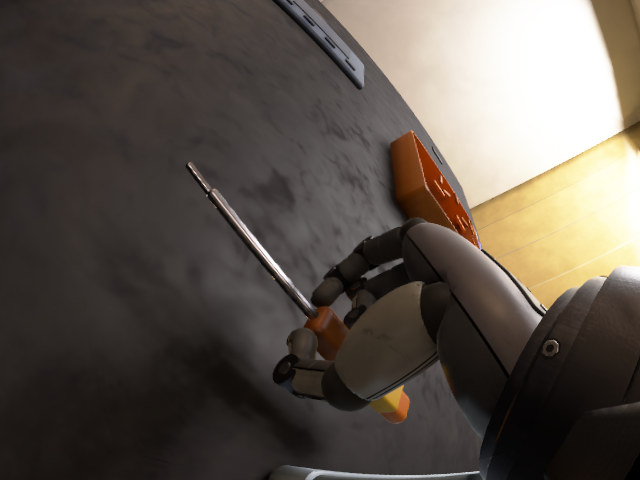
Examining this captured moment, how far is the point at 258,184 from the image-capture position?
206 millimetres

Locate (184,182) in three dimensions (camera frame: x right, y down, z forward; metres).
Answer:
(-0.076, -0.032, 0.158)

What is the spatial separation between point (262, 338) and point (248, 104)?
0.618ft

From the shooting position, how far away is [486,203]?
206.5 cm

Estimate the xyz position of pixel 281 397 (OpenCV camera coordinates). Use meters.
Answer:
(-0.021, 0.085, 0.149)

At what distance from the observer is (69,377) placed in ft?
0.253

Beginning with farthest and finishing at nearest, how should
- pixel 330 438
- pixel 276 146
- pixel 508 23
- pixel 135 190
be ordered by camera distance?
pixel 508 23 > pixel 276 146 > pixel 330 438 > pixel 135 190

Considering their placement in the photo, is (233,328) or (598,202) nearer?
(233,328)

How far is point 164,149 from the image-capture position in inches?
6.06

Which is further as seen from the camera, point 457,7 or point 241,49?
point 457,7

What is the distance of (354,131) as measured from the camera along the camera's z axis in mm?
410

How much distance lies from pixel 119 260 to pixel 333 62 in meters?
0.534

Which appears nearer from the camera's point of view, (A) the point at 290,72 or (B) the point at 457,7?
(A) the point at 290,72

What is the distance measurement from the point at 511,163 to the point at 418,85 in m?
0.879

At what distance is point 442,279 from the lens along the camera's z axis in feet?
0.262

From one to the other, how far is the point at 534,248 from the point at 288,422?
6.463ft

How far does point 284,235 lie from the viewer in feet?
0.677

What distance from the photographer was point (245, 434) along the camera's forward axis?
0.123 metres

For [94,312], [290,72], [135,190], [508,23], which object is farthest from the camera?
[508,23]

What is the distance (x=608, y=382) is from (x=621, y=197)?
2.203 metres

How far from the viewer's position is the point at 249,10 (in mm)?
330

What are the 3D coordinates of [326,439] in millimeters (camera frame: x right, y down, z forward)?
(4, 120, 157)

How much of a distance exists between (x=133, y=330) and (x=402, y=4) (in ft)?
5.770
